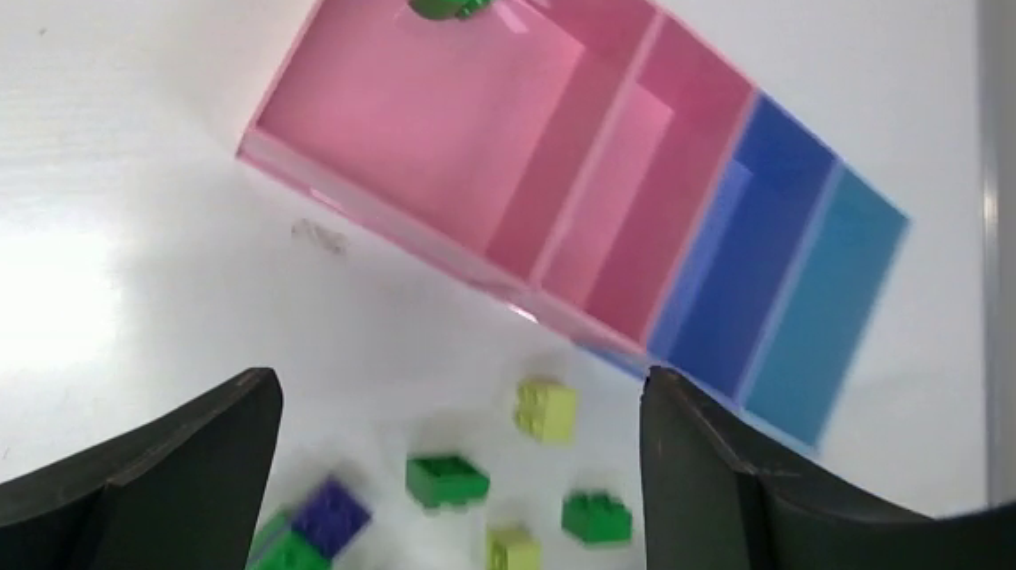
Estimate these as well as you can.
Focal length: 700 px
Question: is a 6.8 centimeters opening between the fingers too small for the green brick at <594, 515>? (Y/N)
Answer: N

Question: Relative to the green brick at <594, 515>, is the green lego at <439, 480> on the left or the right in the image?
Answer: left

